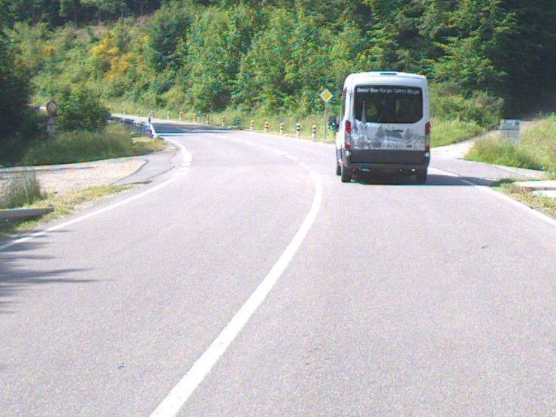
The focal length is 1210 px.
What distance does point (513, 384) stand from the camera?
6944 millimetres

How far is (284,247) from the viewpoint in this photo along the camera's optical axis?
14.3m

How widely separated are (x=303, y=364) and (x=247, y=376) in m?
0.42

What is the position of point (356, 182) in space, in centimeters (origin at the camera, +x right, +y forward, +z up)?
(180, 2787, 58)

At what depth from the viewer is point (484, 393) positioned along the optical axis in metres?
6.80

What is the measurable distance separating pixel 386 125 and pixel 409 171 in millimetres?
1231

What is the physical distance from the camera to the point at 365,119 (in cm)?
2678

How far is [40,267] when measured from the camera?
1332cm

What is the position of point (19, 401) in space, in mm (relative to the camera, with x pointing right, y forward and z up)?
(-1377, 6894, -983)

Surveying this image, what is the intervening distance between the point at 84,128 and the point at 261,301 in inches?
2178

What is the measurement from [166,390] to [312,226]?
10.0 metres

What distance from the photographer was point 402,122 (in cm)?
2684

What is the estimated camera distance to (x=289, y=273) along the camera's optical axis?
12.0 m

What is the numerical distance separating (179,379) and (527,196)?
16605mm

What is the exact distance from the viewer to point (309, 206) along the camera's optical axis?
20666 mm

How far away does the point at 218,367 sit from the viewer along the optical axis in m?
7.63

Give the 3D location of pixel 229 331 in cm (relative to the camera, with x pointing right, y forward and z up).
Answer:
(-33, 889, -83)
